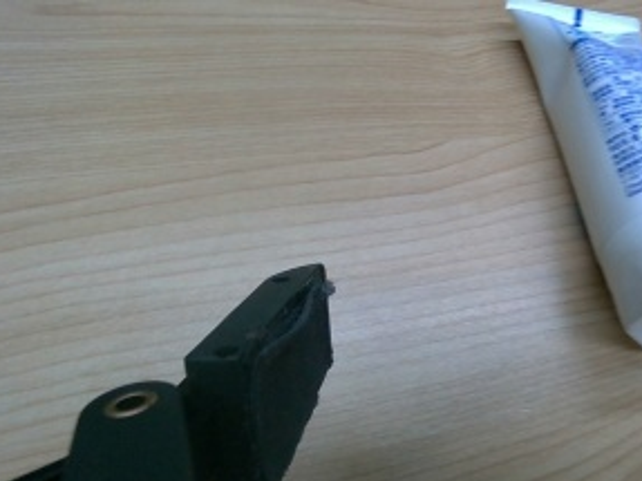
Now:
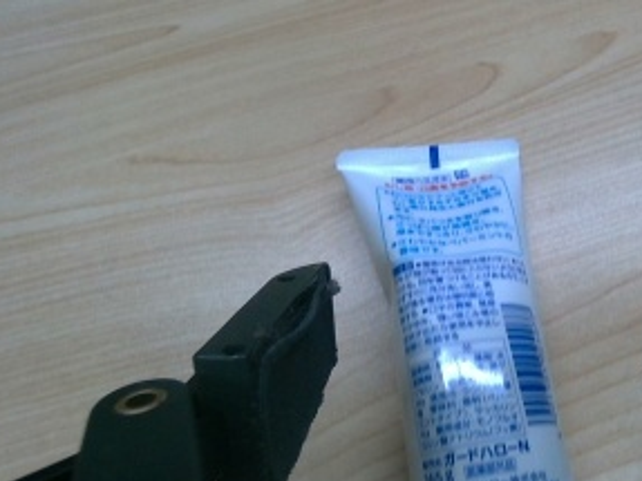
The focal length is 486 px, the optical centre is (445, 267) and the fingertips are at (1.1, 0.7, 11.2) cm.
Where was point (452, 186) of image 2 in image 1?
[596, 40]
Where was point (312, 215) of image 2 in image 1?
[475, 48]
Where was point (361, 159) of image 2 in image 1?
[528, 5]
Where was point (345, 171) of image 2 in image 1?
[514, 9]
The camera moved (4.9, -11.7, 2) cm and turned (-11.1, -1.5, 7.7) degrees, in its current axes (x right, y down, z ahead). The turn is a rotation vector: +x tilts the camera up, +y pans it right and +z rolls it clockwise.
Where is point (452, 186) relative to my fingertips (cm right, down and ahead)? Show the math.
In image 1: (596, 40)
Lens distortion: small
With the camera's turn undone = (596, 40) rotated by (11.1, 1.5, -7.7) degrees = (587, -113)
Disparity in y = -113 - 186 = -299 px
Pixels from centre = -113 - 267 = -380 px
Depth = (focal length * move down - pixels from centre * move ahead) / disparity = (486 * (-11.7) - (-380) * 2) / (-299) = (-5686.2 - (-760)) / (-299) = -4926.2 / (-299) = 16.5 cm
Right of the camera = (x - centre x) * depth / focal length = (452 - 445) * 16.5 / 486 = 0.2 cm
Down from the camera = (y - centre y) * depth / focal length = (186 - 267) * 16.5 / 486 = -2.8 cm
From the fingertips = (right, down, depth) - fingertips = (0.2, -2.8, 16.5) - (1.1, 0.7, 11.2) = (-0.9, -3.5, 5.3) cm
Between the fingers? no
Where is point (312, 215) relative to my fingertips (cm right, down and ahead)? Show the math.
In image 1: (475, 48)
Lens distortion: small
With the camera's turn undone = (475, 48) rotated by (11.1, 1.5, -7.7) degrees = (452, -81)
Disparity in y = -81 - 215 = -296 px
Pixels from centre = -81 - 267 = -348 px
Depth = (focal length * move down - pixels from centre * move ahead) / disparity = (486 * (-11.7) - (-348) * 2) / (-296) = (-5686.2 - (-696)) / (-296) = -4990.2 / (-296) = 16.9 cm
Right of the camera = (x - centre x) * depth / focal length = (312 - 445) * 16.9 / 486 = -4.6 cm
Down from the camera = (y - centre y) * depth / focal length = (215 - 267) * 16.9 / 486 = -1.8 cm
From the fingertips = (right, down, depth) - fingertips = (-4.6, -1.8, 16.9) - (1.1, 0.7, 11.2) = (-5.7, -2.5, 5.7) cm
Between the fingers? no
